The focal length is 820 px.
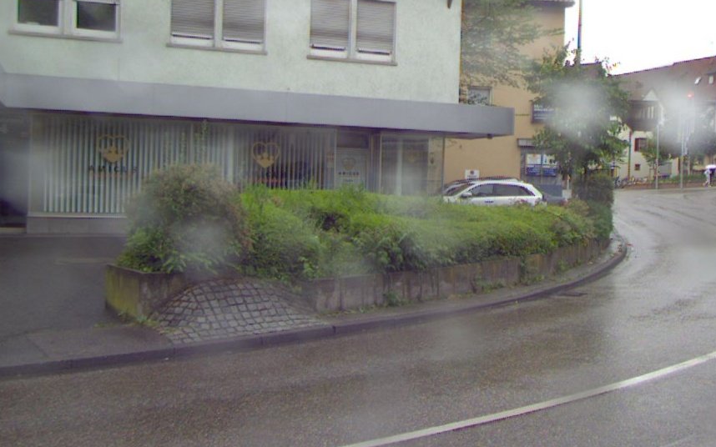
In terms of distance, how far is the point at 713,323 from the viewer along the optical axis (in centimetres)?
953

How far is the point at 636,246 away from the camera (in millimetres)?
20246

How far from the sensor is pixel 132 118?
18.5 metres

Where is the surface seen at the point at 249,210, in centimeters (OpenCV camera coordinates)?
(-139, -16, 1064)

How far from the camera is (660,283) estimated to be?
13.5 meters

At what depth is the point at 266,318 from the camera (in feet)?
31.3

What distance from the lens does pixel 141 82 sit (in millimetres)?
17598

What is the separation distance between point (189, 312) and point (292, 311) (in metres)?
1.27

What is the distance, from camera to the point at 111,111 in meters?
18.2

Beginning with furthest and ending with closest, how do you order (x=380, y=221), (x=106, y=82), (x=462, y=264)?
(x=106, y=82) → (x=462, y=264) → (x=380, y=221)

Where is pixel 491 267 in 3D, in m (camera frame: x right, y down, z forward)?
(2.15, 0.67, 13.13)

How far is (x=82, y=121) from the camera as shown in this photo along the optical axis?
1820 centimetres

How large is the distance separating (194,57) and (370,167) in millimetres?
5152

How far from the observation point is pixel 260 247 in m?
10.2

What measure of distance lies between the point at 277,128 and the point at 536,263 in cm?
1112

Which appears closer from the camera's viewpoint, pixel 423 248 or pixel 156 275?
pixel 156 275

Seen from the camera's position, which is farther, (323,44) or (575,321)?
(323,44)

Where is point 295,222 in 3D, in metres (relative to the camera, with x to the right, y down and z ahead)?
(-0.81, -0.02, 10.79)

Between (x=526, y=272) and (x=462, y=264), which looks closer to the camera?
(x=462, y=264)

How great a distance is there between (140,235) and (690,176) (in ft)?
219

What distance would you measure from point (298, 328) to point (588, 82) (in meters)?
11.8

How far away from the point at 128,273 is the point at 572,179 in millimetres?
15237

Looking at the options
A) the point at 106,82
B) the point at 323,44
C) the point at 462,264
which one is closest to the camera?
the point at 462,264
